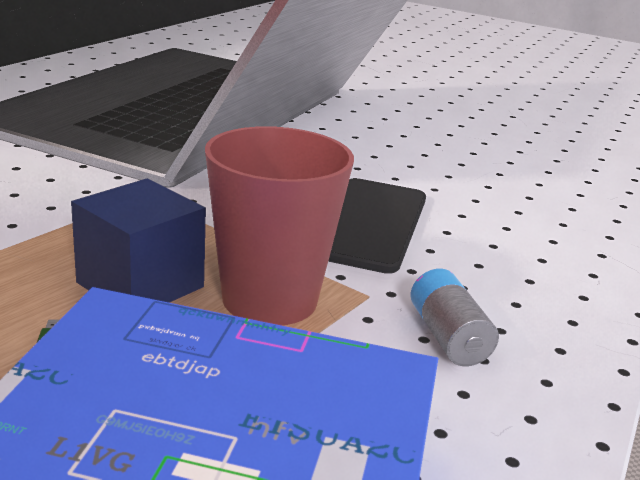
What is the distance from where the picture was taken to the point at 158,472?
289 mm

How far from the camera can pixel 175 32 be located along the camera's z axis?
1.143m

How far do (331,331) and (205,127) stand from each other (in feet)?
0.706

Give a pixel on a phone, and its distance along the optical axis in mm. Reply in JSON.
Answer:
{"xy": [376, 225], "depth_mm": 606}

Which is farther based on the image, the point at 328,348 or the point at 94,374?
the point at 328,348

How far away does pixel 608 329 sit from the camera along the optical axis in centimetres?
51.5

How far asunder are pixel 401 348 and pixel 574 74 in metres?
0.792

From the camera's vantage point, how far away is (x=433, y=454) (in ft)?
1.293

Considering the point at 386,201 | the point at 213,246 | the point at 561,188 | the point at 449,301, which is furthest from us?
the point at 561,188

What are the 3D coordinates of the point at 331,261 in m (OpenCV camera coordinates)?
(0.008, 0.016, 0.562)

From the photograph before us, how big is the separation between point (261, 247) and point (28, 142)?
0.350 meters

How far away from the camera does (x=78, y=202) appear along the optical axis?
47.9cm

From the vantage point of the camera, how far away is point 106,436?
30.3 cm

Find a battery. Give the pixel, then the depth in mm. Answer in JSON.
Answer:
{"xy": [454, 317], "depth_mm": 456}

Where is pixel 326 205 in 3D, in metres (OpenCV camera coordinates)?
(0.004, -0.020, 0.445)

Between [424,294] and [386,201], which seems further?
[386,201]

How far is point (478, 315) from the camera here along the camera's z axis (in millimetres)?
454

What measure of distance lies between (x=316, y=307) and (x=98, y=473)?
0.776ft

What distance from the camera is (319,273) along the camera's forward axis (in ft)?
1.568
